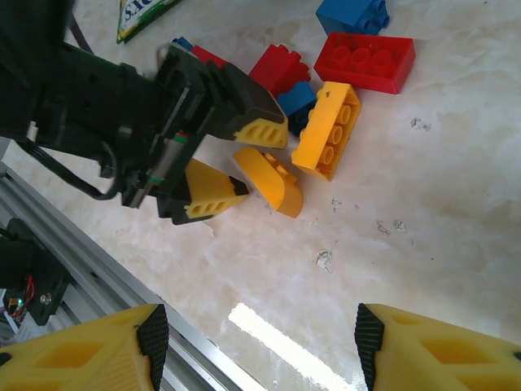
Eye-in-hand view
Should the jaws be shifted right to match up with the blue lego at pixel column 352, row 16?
Yes

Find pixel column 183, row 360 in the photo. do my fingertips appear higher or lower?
Higher

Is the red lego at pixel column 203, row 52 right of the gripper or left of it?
Left

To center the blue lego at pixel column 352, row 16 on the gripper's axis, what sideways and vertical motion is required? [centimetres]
Right: 6.6 cm, then up: 9.1 cm

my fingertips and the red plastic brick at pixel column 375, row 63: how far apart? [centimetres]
20.2 cm

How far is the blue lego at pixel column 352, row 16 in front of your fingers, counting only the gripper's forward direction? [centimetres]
19.5 cm

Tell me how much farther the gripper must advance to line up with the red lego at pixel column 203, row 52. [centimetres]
27.0 cm

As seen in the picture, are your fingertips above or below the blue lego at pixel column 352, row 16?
Below

